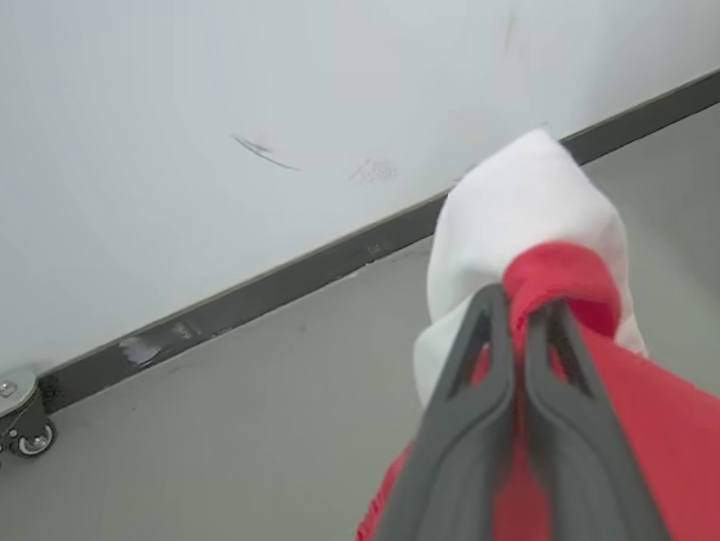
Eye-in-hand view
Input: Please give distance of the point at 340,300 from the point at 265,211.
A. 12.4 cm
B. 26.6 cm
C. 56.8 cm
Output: A. 12.4 cm
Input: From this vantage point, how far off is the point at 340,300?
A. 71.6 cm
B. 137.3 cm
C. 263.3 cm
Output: A. 71.6 cm
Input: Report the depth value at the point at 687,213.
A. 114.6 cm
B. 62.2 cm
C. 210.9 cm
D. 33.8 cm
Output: B. 62.2 cm
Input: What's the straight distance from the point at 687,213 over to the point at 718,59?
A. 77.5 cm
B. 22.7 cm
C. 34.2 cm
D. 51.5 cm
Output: B. 22.7 cm
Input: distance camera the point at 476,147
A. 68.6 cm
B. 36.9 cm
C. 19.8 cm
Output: A. 68.6 cm
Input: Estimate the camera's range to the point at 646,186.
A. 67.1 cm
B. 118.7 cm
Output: A. 67.1 cm
